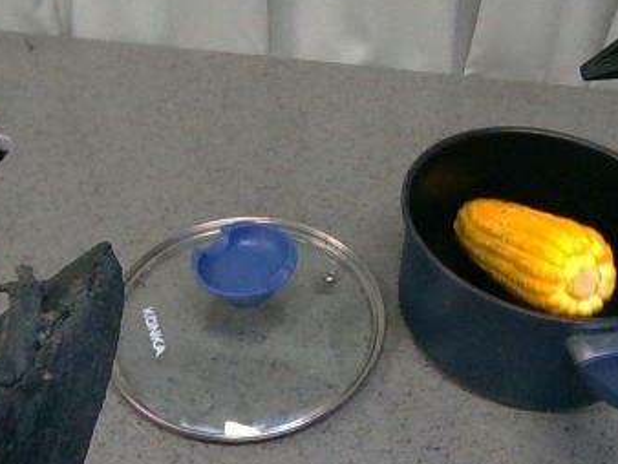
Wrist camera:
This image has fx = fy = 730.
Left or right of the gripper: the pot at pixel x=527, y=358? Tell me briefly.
I'd say right.
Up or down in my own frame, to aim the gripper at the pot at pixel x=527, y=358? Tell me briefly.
It's down.
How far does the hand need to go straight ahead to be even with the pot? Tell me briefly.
About 19.1cm, forward only.
